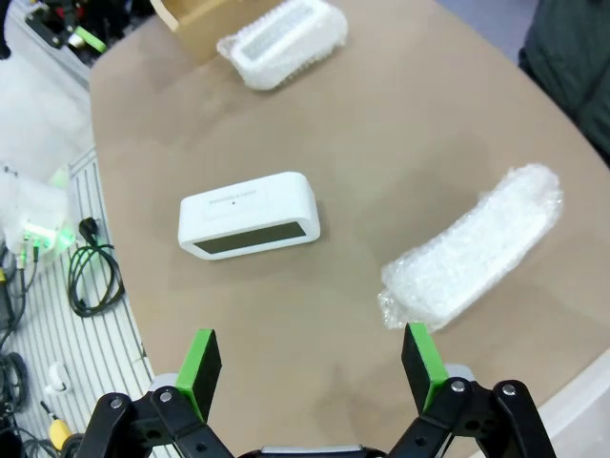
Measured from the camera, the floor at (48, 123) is 136.5 cm away.
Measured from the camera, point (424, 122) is 37.5 cm away.
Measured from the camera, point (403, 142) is 37.3 cm away.
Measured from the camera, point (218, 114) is 45.2 cm away.
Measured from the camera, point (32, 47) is 110.7 cm away.
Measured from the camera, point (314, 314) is 34.0 cm away.
